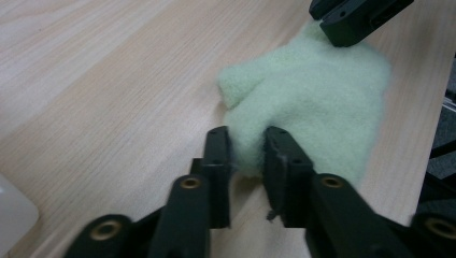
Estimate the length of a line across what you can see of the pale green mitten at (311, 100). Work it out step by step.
True size ≈ 6.9 cm
Edge pixels: (222, 94), (381, 106)
Size in the image = √((381 - 222)² + (106 - 94)²) = 159 px
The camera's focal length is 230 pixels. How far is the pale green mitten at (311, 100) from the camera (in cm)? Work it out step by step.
Depth = focal length × true size / size in the image = 230 × 6.9 / 159 = 10.0 cm
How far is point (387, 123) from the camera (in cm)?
13.6
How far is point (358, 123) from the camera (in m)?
0.10
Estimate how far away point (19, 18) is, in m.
0.15
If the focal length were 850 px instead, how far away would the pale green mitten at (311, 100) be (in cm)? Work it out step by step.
Depth = focal length × true size / size in the image = 850 × 6.9 / 159 = 36.9 cm
